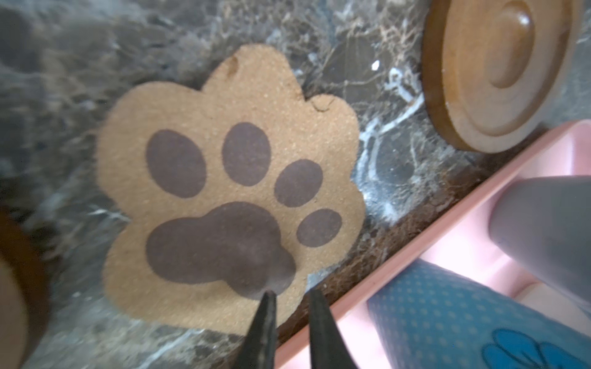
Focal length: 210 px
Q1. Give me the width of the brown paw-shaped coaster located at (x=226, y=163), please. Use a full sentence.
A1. The true width of the brown paw-shaped coaster located at (x=226, y=163) is 10.2 cm.

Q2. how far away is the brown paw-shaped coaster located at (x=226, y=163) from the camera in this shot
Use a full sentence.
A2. In camera coordinates, the brown paw-shaped coaster located at (x=226, y=163) has a depth of 8.5 cm.

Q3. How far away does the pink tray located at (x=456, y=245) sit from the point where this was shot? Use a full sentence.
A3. The pink tray located at (x=456, y=245) appears at a camera distance of 15.2 cm.

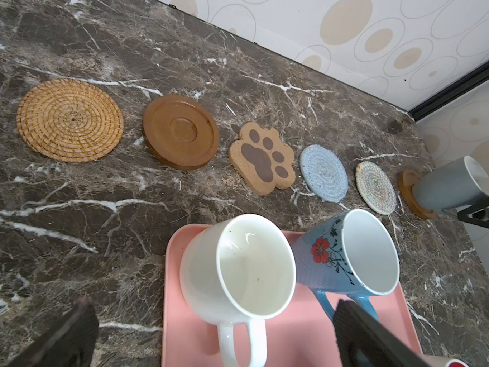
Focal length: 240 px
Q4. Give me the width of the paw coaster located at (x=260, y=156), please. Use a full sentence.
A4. The true width of the paw coaster located at (x=260, y=156) is 11.2 cm.

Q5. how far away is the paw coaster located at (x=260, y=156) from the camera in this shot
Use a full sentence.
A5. In camera coordinates, the paw coaster located at (x=260, y=156) has a depth of 37.9 cm.

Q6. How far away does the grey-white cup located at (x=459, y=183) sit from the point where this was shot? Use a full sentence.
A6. The grey-white cup located at (x=459, y=183) appears at a camera distance of 44.4 cm.

